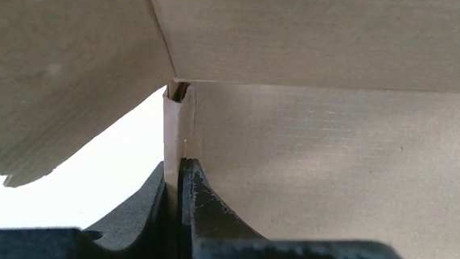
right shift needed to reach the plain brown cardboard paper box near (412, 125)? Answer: yes
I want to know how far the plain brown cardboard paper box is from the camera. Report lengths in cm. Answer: 15.8 centimeters
